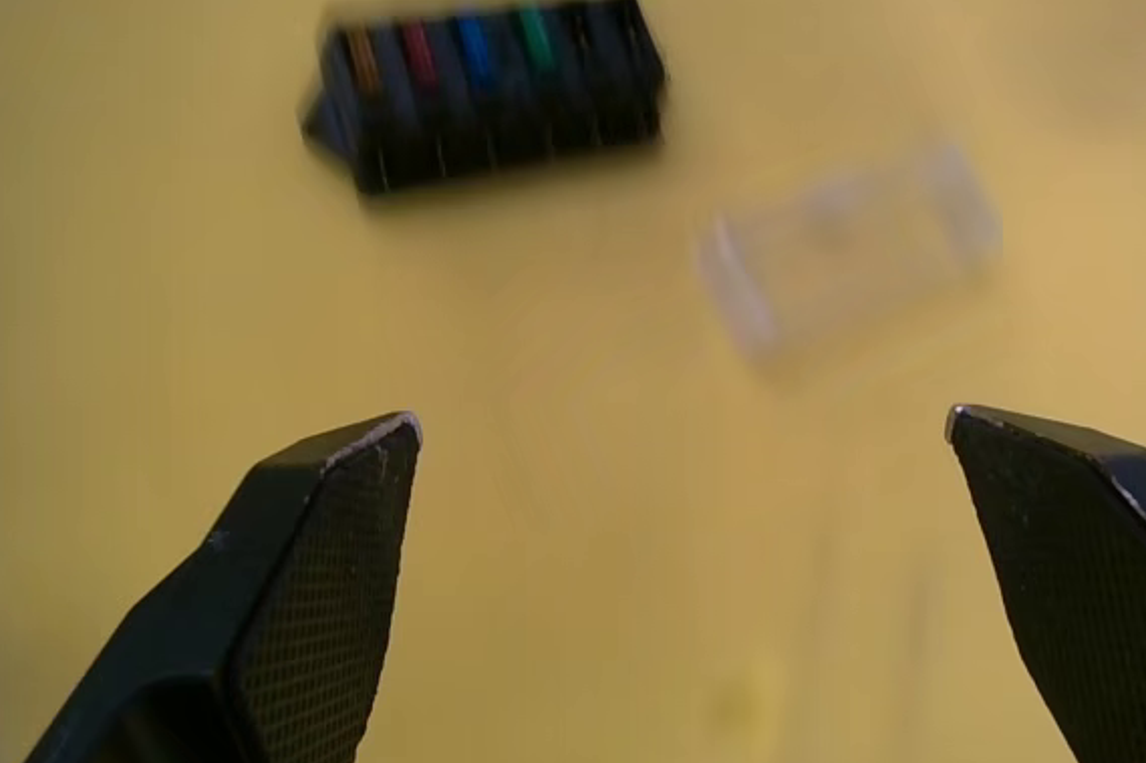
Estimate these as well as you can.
Q: What would a ruler say the small black slotted fuse box is, lengthwise? Answer in inches. Answer in JSON.
A: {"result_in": 3.9}
Q: need width of the small black slotted fuse box
Answer in inches. Answer in JSON.
A: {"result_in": 1.6}
Q: Please compute the straight-line distance between the green fuse at x=532, y=27 and the small black slotted fuse box at x=510, y=83. Answer in inches. Answer in JSON.
A: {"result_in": 0.7}
